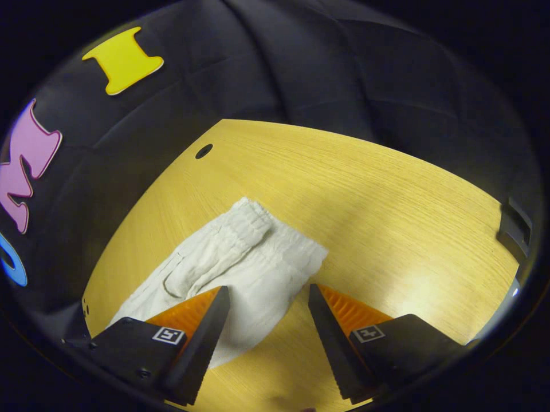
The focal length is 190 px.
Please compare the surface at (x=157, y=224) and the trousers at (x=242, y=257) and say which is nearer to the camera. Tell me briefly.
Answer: It's the trousers at (x=242, y=257).
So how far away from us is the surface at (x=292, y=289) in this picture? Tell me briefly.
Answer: The surface at (x=292, y=289) sits about 14.4 cm away.
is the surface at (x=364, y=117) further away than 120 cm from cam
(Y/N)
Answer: N
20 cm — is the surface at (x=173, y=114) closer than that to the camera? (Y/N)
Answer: N
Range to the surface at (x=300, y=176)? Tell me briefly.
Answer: 23.1 cm or so.
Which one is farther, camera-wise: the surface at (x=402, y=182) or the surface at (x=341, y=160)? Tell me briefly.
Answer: The surface at (x=341, y=160) is further away.
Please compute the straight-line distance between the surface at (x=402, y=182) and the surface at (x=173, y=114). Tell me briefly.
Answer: ~55.6 cm
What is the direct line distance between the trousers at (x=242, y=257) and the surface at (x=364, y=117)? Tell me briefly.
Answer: ~60.6 cm
